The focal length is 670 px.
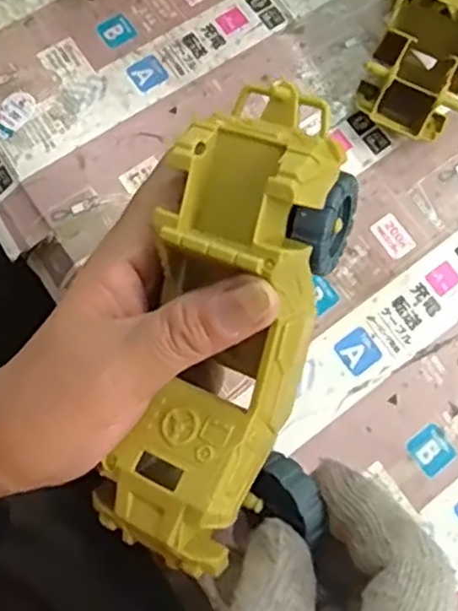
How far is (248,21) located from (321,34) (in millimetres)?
46

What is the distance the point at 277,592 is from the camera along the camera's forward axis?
24.6cm

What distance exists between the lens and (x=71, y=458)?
237 mm

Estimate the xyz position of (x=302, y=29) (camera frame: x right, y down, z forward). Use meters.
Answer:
(0.045, -0.169, 0.389)

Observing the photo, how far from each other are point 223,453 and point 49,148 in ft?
0.717

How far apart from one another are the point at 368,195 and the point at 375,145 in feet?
0.103

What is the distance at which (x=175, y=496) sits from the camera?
0.239 m

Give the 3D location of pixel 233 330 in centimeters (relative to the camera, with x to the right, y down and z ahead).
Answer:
(0.1, 0.7, 22.2)

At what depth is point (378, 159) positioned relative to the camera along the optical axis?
376 mm

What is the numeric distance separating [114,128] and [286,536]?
0.772 ft

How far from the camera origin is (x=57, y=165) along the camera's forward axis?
1.222 ft

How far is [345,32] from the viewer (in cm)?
38.9

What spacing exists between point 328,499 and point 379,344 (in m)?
0.117

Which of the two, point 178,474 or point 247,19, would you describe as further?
point 247,19

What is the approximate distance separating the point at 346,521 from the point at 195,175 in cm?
13.7

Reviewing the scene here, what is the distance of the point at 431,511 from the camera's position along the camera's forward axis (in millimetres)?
348

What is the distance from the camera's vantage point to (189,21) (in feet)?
1.286

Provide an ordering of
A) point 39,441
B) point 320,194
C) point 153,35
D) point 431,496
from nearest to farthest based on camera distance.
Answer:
1. point 320,194
2. point 39,441
3. point 431,496
4. point 153,35

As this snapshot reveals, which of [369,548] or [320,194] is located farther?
[369,548]

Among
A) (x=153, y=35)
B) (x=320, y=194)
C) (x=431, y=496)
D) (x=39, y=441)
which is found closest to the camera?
(x=320, y=194)

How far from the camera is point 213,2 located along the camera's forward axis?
15.56 inches

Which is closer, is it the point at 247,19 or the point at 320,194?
the point at 320,194

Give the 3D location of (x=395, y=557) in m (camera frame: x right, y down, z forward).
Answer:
(0.056, 0.083, 0.239)
